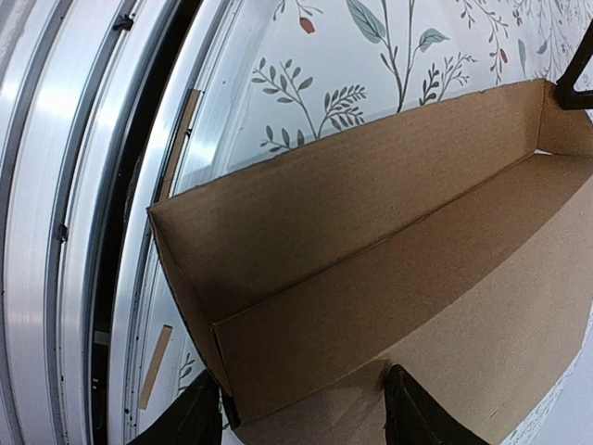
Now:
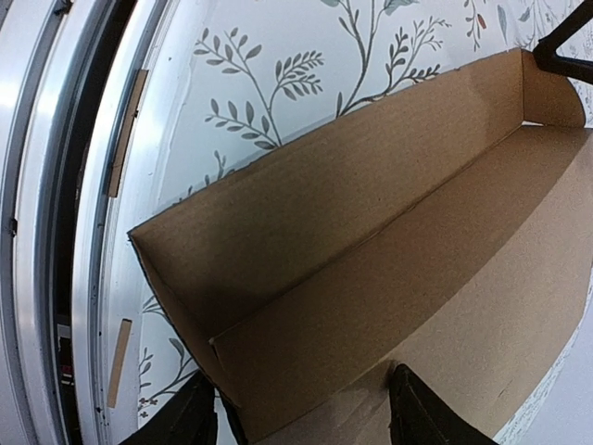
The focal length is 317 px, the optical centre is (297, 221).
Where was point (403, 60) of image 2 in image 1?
[434, 95]
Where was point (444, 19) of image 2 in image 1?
[470, 54]
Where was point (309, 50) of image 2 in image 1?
[353, 84]
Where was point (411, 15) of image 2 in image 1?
[443, 51]
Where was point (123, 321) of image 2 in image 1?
[164, 327]
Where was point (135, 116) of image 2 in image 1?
[187, 134]
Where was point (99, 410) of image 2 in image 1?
[127, 411]
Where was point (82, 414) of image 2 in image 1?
[112, 415]
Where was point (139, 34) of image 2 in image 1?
[196, 56]
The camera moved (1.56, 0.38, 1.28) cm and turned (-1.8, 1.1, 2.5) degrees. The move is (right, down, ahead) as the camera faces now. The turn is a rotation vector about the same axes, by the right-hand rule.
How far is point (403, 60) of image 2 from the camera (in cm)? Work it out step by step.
Same point in image 1: (434, 95)
Lens distortion: too large to triangulate
Estimated depth ≈ 14.0 cm
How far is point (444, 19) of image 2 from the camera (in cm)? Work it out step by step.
Same point in image 1: (470, 54)
Lens distortion: too large to triangulate
Estimated depth ≈ 14.6 cm
